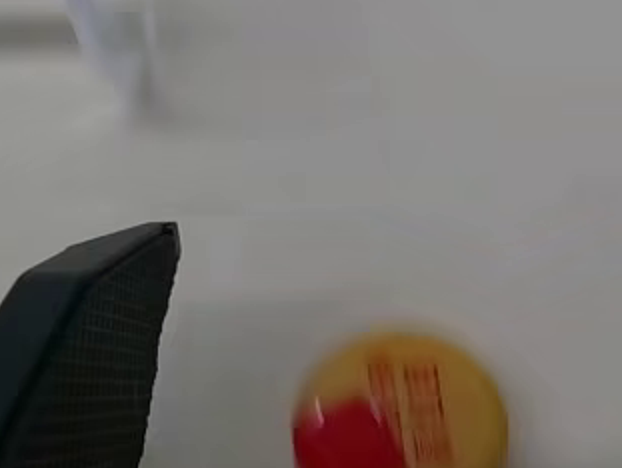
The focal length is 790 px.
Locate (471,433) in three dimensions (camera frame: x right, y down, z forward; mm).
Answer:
(22, 27, 107)

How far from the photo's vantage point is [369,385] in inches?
4.34

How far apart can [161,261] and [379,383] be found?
35 mm

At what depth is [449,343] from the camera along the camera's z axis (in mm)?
114

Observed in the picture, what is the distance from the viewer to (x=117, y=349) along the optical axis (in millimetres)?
82

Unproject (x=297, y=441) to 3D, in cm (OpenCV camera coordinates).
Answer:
(-0.2, 2.7, 10.8)

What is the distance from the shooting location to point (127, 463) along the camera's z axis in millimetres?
84

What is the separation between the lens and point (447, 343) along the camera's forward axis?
0.375ft

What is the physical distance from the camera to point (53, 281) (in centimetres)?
7.6

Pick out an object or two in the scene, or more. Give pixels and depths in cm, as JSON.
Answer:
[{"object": "yellow cap", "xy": [397, 443], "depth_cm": 10.6}]

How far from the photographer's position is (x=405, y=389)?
0.362 ft

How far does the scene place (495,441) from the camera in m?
0.107
